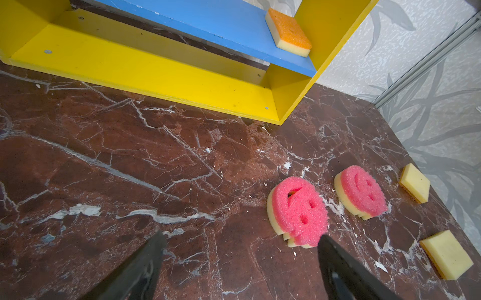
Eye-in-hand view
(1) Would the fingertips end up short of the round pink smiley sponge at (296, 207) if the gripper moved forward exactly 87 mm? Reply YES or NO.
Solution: YES
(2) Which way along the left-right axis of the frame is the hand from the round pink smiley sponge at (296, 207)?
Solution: Left
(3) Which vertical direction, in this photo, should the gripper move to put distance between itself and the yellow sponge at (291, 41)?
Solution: Down
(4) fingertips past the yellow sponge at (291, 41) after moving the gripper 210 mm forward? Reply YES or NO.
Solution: NO
